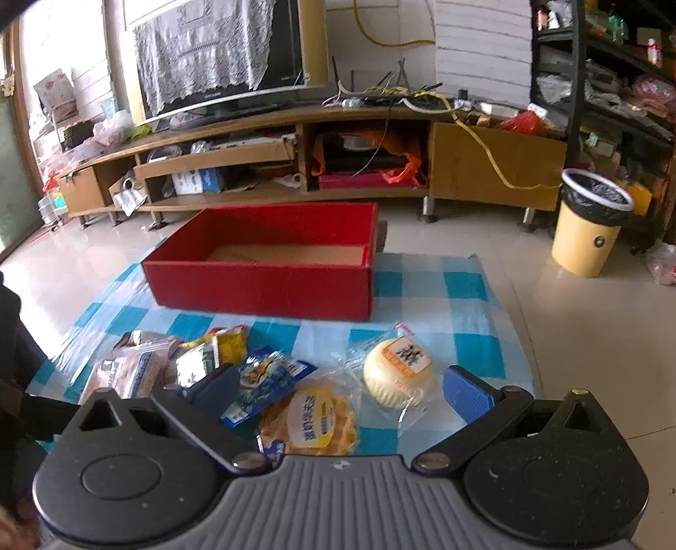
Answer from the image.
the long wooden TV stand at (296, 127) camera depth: 863 mm.
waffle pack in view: True.
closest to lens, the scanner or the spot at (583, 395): Not in this picture.
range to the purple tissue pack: Can't see any purple tissue pack.
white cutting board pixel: Not in frame.
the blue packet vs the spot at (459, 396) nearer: The spot at (459, 396).
